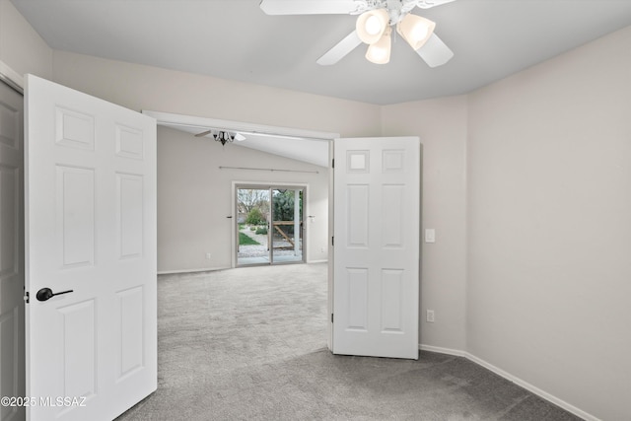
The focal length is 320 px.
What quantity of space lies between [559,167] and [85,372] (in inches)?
129

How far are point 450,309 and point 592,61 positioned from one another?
218 centimetres

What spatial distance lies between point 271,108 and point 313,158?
463 cm

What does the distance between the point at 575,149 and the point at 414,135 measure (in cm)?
131

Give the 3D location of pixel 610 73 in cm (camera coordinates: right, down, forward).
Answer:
(178, -83, 191)

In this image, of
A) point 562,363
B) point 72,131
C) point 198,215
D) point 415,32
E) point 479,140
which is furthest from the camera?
point 198,215

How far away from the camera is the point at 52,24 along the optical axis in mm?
1869

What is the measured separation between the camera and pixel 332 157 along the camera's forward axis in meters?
3.03

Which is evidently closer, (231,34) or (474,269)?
(231,34)

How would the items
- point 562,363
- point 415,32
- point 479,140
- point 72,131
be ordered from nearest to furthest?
point 415,32 < point 72,131 < point 562,363 < point 479,140

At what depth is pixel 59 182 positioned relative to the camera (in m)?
1.72

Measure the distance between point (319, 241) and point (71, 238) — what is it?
6719mm

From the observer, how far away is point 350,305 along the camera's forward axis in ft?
9.77

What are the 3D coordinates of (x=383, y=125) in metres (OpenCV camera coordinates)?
(0.70, -0.88, 3.29)

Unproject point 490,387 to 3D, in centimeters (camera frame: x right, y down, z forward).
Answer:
(133, 135, 241)

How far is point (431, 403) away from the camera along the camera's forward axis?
7.23 ft

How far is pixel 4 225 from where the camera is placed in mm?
1723

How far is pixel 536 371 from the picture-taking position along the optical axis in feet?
7.67

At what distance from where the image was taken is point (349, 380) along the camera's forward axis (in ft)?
8.25

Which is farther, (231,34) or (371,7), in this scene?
(231,34)

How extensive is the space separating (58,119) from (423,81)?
8.29 feet

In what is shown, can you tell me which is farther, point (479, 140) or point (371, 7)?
point (479, 140)

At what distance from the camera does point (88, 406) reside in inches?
73.0
